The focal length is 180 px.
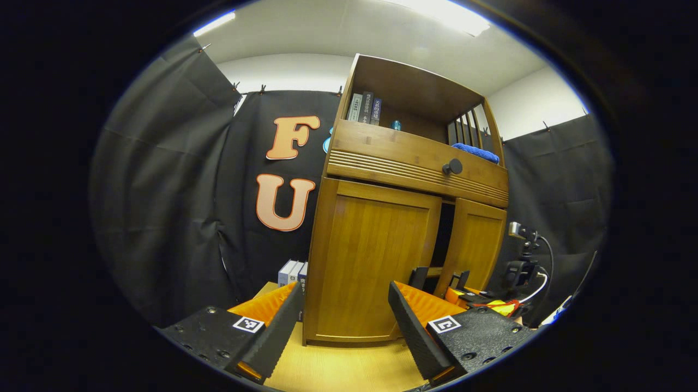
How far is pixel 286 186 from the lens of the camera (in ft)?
2.694

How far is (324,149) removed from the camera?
32.84 inches

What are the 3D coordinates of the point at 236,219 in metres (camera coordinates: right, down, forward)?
(-0.603, 0.129, 0.805)

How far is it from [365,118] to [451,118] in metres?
0.513

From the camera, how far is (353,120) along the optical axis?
532 mm

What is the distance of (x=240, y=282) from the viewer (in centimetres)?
81.2

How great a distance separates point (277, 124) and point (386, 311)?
1036 millimetres

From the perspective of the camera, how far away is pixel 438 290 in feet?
1.154

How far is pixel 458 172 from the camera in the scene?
329 mm

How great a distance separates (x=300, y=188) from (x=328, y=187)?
0.522 metres

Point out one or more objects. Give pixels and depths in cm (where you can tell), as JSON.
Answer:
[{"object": "pale wooden floor", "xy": [343, 367]}, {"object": "folded blue cloth", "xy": [475, 152], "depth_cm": 40.4}]

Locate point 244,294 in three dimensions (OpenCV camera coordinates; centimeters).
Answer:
(-66.6, 69.6, 81.1)

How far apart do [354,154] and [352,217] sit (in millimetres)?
145

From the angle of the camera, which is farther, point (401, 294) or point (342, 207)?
point (342, 207)

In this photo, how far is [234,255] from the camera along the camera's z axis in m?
0.802

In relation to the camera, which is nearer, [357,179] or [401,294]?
[401,294]

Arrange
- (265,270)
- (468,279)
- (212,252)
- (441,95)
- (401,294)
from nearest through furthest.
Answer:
(401,294)
(468,279)
(441,95)
(212,252)
(265,270)

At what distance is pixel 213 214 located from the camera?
72.9 cm
